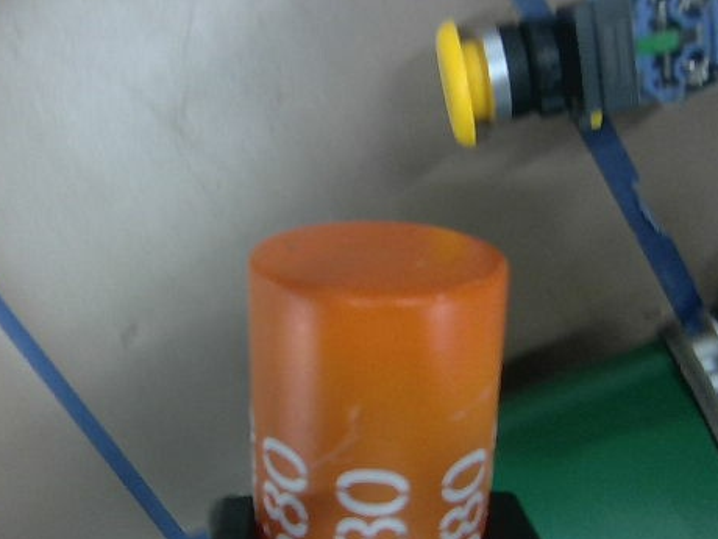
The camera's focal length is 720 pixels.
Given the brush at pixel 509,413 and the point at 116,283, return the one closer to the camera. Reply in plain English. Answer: I can't see the brush here.
